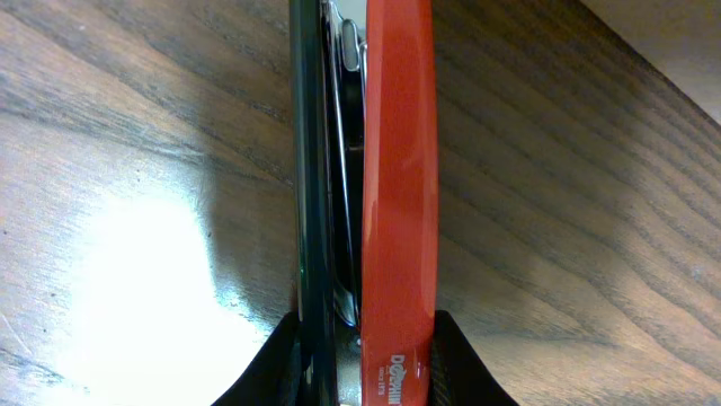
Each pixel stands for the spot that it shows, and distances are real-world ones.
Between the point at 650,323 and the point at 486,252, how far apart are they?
0.215ft

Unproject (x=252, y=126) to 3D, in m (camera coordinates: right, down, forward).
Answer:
(-0.025, -0.017, 0.081)

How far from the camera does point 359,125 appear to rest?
75 millimetres

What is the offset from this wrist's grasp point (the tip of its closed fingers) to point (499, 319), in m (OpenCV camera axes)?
(0.041, 0.000, 0.011)

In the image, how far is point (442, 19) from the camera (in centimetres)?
7.9

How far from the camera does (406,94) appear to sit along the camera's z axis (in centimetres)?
6.5

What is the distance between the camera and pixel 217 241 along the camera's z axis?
0.289ft

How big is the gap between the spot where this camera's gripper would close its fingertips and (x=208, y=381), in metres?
0.045

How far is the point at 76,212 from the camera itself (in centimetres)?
8.2

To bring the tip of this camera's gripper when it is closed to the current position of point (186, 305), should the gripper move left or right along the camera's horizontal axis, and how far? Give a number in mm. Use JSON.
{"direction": "left", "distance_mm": 44}

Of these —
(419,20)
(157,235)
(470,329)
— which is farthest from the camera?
(470,329)

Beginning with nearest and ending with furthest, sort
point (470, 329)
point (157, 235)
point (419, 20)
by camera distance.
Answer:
point (419, 20) < point (157, 235) < point (470, 329)

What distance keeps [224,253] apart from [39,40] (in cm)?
5.6

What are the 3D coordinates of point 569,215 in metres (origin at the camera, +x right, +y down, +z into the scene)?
(0.056, 0.003, 0.099)

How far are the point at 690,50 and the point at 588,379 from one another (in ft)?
0.327

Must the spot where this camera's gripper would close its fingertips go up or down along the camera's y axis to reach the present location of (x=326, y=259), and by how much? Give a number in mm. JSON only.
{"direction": "up", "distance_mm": 22}

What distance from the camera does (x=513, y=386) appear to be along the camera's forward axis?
0.378 ft

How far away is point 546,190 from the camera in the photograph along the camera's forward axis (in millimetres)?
95

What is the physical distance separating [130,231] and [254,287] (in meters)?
0.031

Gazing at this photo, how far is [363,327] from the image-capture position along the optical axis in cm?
7.2

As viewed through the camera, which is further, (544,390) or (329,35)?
(544,390)

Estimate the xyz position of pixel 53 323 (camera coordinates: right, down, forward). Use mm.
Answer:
(-76, 29, 89)

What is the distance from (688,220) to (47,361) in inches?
7.02

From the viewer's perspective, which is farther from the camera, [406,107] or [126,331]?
[126,331]

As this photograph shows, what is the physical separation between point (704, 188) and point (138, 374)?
164mm

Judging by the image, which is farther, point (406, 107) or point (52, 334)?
point (52, 334)

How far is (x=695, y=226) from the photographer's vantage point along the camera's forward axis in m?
0.106
